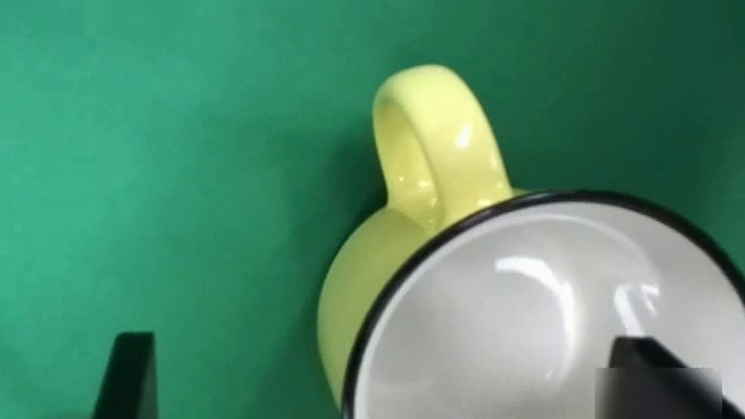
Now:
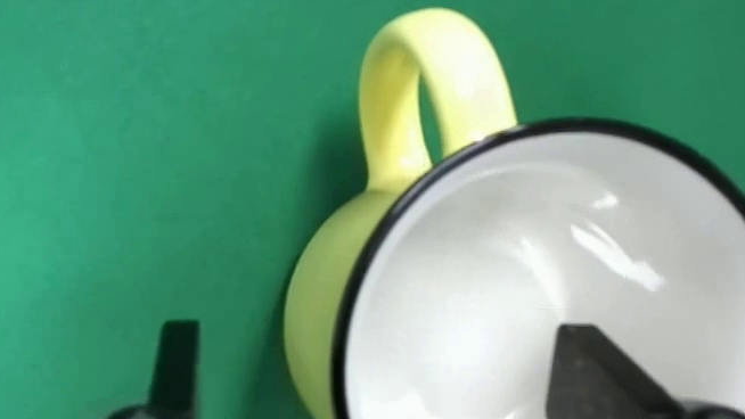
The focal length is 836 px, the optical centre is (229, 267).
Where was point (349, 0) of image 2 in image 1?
out of view
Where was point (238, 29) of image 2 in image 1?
out of view
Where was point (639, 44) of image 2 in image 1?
out of view
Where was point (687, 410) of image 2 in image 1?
on the gripper
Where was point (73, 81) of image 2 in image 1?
out of view
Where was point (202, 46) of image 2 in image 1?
out of view
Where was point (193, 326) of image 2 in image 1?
on the gripper
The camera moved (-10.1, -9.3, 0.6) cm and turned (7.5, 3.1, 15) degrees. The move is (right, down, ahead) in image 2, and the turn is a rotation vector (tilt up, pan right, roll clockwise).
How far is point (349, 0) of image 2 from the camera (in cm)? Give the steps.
Same point in image 1: out of view, so can't triangulate
Depth by eye ~ 23.9 cm
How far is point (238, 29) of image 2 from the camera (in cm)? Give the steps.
Same point in image 1: out of view, so can't triangulate
Depth by eye ~ 23.6 cm
